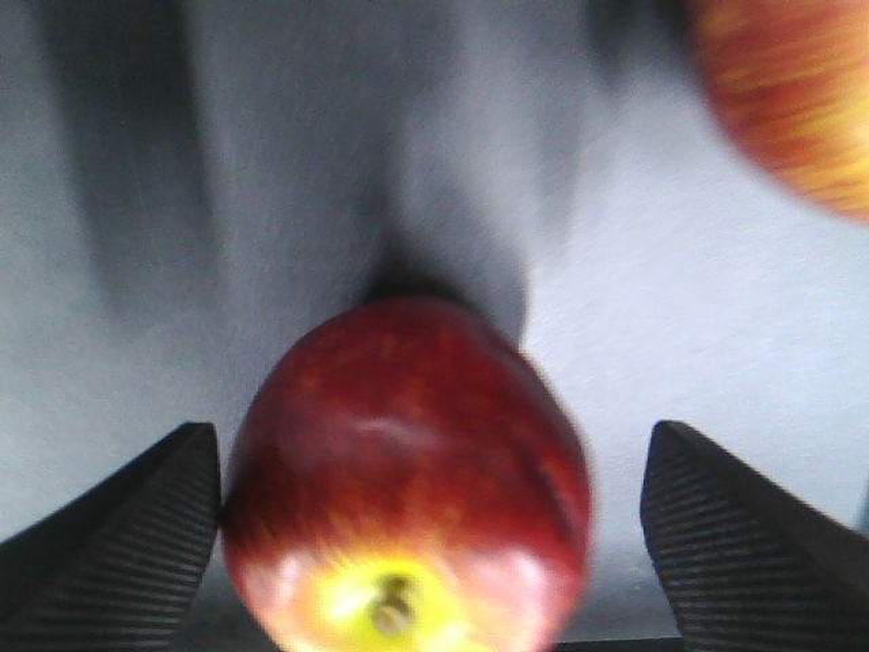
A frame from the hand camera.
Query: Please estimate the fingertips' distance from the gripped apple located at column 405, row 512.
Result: 1.6 centimetres in a straight line.
